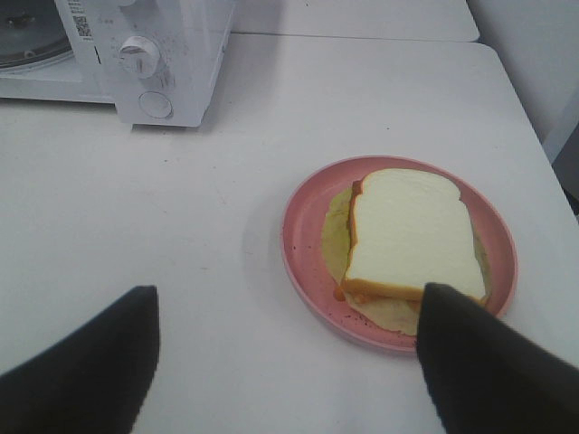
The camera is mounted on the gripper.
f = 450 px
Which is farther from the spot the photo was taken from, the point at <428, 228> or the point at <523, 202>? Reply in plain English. Of the point at <428, 228> and the point at <523, 202>, the more remote from the camera is the point at <523, 202>.
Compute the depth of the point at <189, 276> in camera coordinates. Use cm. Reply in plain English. In camera coordinates, the point at <189, 276> has a depth of 40.8 centimeters.
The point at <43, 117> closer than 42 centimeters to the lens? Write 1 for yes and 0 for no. 0
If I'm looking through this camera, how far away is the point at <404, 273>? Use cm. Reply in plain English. From the lens, the point at <404, 273> is about 35.7 centimeters away.
